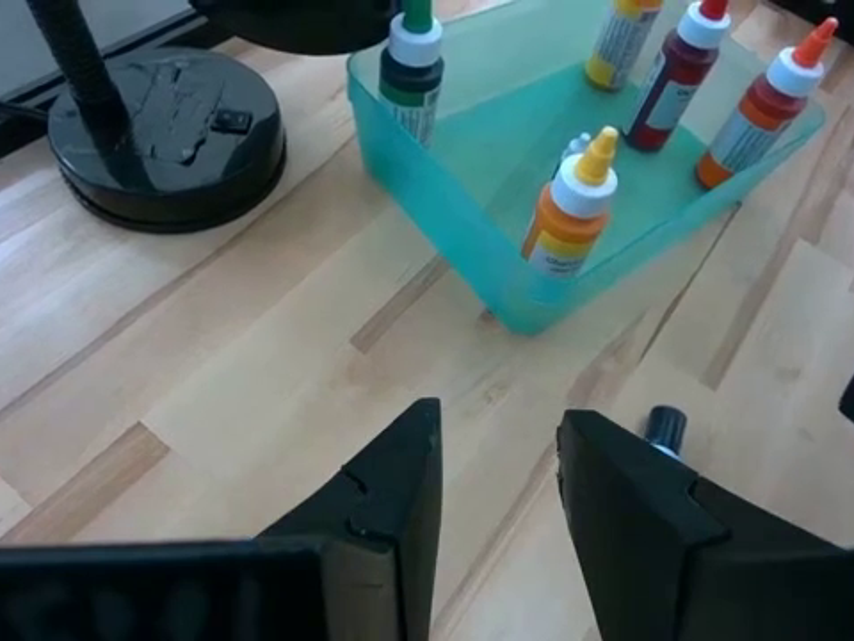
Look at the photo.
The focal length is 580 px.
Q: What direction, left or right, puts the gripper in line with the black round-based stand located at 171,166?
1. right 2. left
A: 2
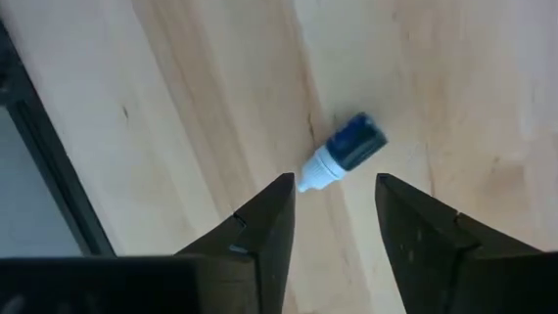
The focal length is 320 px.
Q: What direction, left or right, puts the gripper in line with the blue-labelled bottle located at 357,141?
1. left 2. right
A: 2
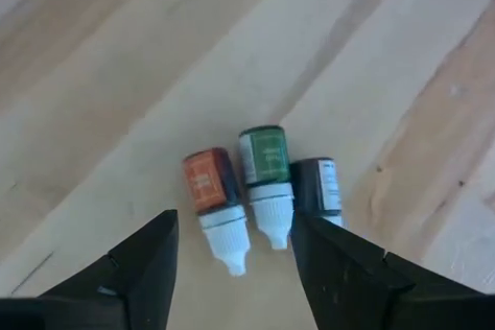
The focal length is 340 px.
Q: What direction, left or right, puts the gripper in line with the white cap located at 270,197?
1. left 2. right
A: 2
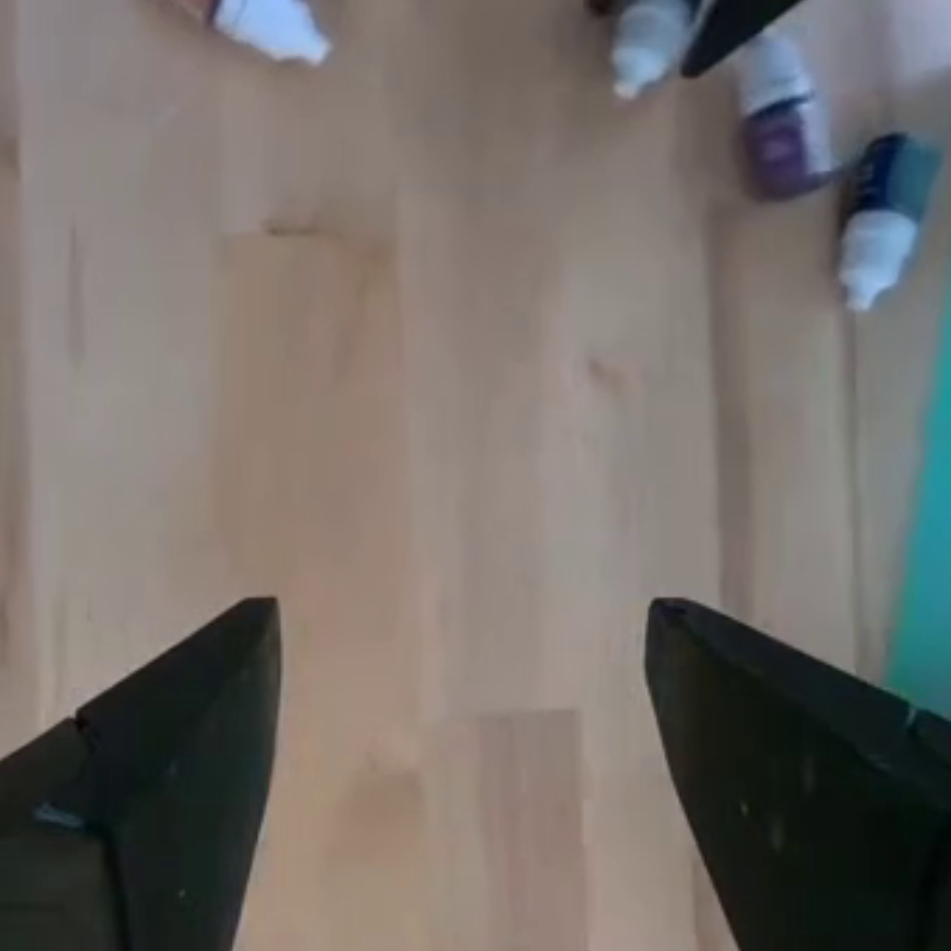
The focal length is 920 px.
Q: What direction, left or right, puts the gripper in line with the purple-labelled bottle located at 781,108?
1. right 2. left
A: 1
